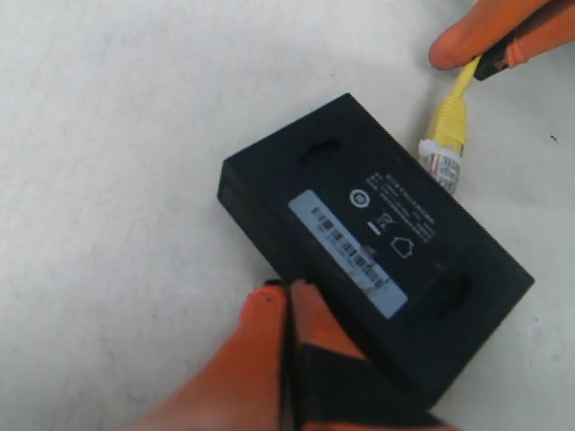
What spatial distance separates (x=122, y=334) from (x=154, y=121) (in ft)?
0.223

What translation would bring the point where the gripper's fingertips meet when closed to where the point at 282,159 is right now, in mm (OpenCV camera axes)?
(-3, -42, 2)

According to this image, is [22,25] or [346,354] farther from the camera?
[22,25]

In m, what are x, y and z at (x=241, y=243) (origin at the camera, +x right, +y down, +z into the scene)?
(-0.013, 0.014, 0.133)

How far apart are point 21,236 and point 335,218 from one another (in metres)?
0.085

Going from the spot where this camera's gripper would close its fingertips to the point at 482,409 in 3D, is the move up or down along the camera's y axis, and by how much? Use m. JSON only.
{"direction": "down", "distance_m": 0.029}

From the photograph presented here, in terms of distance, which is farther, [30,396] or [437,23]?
[437,23]

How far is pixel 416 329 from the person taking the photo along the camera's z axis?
10.8 cm

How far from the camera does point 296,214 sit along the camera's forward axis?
0.375 feet

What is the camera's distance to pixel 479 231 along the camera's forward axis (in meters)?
0.125

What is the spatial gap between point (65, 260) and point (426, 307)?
0.095 metres

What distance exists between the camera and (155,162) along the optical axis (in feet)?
0.457

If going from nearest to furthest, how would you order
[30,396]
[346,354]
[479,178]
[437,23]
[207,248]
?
[346,354] → [30,396] → [207,248] → [479,178] → [437,23]

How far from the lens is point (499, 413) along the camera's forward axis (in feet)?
0.416

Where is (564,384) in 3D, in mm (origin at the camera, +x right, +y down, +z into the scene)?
(85, 57, 136)

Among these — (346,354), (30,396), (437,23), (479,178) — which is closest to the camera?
(346,354)

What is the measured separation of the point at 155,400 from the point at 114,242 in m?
0.043

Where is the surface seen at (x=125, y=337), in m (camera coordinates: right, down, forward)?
(-0.041, 0.036, 0.114)

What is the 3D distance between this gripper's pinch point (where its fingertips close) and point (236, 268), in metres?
0.021

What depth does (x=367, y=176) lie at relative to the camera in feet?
0.408

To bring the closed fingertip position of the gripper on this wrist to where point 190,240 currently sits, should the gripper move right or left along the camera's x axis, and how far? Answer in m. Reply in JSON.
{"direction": "left", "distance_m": 0.030}

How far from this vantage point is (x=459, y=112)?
165 millimetres

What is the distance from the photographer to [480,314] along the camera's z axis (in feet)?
0.372

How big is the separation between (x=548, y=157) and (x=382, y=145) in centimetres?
9.2

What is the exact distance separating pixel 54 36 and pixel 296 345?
0.437 ft

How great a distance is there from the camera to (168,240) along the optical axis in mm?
128
